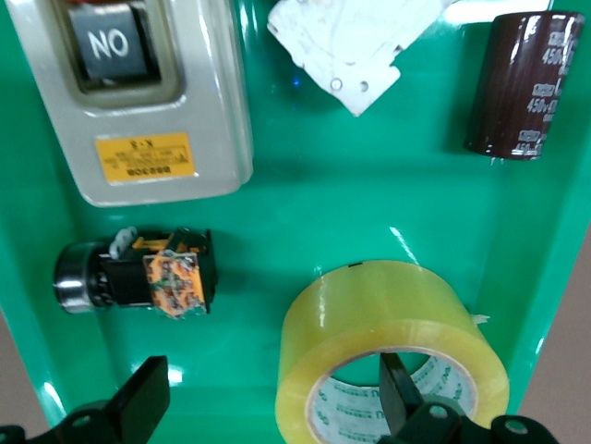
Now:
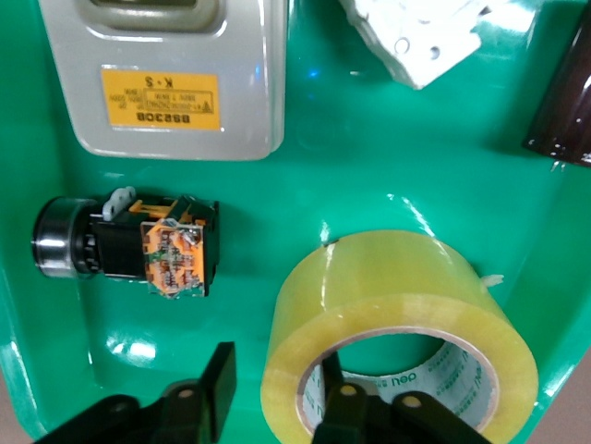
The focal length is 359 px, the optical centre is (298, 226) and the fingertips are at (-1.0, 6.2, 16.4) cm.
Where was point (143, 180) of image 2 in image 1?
[143, 219]
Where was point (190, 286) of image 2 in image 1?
[193, 306]
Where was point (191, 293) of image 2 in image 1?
[195, 313]
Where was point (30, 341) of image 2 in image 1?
[61, 372]
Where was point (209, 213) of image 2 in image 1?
[201, 240]
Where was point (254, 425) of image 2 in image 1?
[270, 428]
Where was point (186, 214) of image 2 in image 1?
[182, 244]
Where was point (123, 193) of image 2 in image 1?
[125, 233]
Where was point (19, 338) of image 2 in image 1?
[52, 370]
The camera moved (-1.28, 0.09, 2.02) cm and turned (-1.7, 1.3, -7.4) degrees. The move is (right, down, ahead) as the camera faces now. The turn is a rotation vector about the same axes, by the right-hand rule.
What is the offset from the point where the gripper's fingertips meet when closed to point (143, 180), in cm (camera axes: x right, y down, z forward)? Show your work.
In image 1: (143, 219)
Lens distortion: small
Corrected for the turn = (143, 219) rotated by (1.7, -1.3, 7.4) degrees = (136, 188)
Parallax in y = 188 − 180 = 8 px, too small to triangulate
Depth ≈ 15.6 cm
Right of the camera = (x − centre x) × depth / focal length = (143 − 298) × 15.6 / 359 = -6.7 cm
Down from the camera = (y − centre y) × depth / focal length = (180 − 226) × 15.6 / 359 = -2.0 cm
Offset = (right, down, depth) − fingertips = (-6.7, -2.0, 15.6) − (-1.0, 6.2, 16.4) = (-5.7, -8.2, -0.8) cm
Is that point where the fingertips would close? no
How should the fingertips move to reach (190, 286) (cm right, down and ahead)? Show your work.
In image 1: (193, 306)
Lens distortion: small
Corrected for the turn = (193, 306) rotated by (1.7, -1.3, 7.4) degrees = (176, 281)
Parallax in x = 176 − 190 = -14 px
Pixels from centre = 176 − 298 = -122 px
Depth = (focal length × move right − pixels from centre × move ahead) / parallax = (359 × (-1.28) − (-122) × 2.02) / (-14) = (-459.52 − (-246.44)) / (-14) = -213.08 / (-14) = 15.2 cm
Right of the camera = (x − centre x) × depth / focal length = (190 − 298) × 15.2 / 359 = -4.6 cm
Down from the camera = (y − centre y) × depth / focal length = (286 − 226) × 15.2 / 359 = 2.5 cm
Offset = (right, down, depth) − fingertips = (-4.6, 2.5, 15.2) − (-1.0, 6.2, 16.4) = (-3.6, -3.7, -1.2) cm
Is that point where the fingertips would close? no
